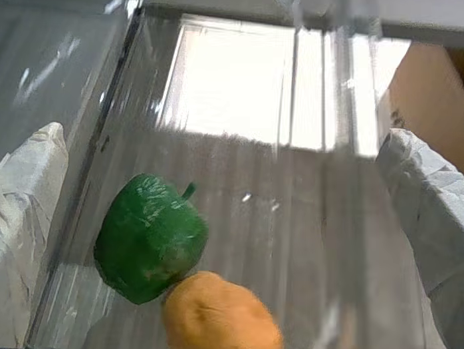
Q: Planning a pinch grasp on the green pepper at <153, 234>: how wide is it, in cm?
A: 8.0
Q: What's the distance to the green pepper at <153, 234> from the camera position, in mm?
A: 322
